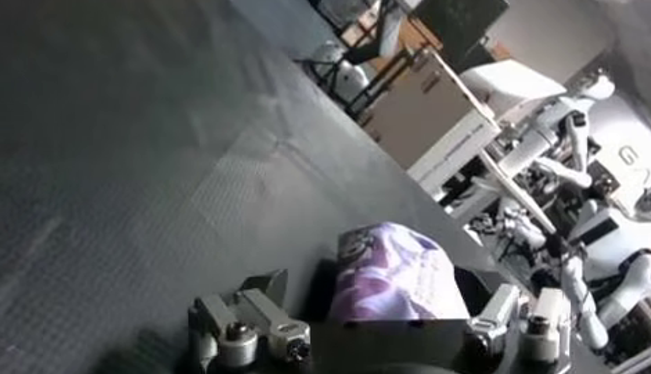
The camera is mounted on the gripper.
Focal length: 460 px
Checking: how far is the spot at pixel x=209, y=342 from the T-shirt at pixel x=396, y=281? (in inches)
3.9 inches.

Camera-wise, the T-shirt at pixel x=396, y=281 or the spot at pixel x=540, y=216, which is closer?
The T-shirt at pixel x=396, y=281.

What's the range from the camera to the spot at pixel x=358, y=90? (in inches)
145.2 inches.

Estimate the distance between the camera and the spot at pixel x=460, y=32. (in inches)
79.1 inches.

